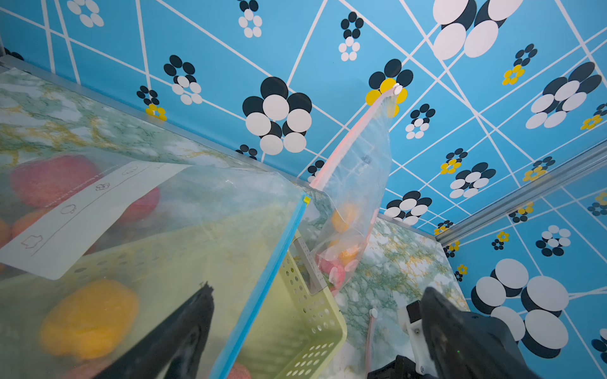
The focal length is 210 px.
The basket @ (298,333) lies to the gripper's left.
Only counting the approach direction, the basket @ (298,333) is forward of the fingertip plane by 5.4 inches.
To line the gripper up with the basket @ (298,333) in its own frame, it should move 1.0 inches to the left and 10.8 inches down.
